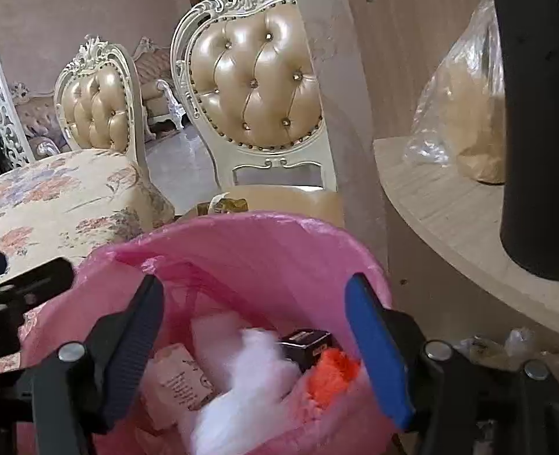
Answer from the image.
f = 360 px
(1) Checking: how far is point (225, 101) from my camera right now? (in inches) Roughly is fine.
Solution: Around 37 in
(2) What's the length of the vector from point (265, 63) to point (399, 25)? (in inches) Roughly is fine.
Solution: Around 25 in
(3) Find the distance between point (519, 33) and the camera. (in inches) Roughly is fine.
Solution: Around 4 in
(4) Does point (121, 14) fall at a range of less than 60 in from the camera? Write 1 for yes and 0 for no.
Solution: 0
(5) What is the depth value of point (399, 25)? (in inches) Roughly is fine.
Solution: Around 10 in
